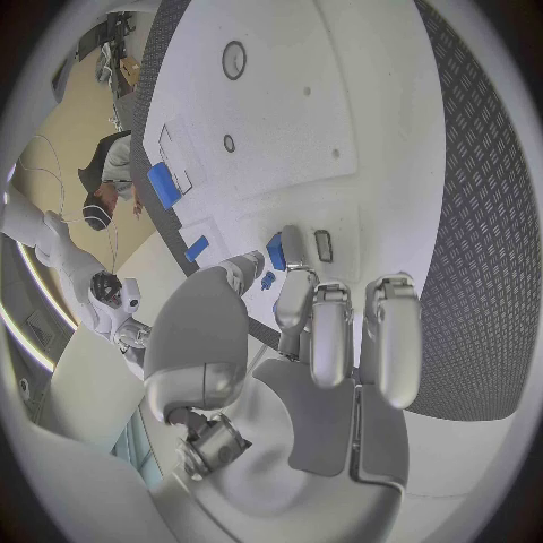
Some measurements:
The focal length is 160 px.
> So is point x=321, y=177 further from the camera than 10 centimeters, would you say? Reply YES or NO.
NO.
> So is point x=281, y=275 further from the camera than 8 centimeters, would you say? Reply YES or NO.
YES.
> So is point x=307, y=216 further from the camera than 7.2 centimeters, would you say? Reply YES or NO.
YES.
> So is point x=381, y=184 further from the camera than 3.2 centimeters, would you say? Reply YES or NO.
YES.
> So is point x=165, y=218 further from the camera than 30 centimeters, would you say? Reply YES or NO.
YES.
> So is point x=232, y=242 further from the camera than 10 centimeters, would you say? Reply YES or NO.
YES.
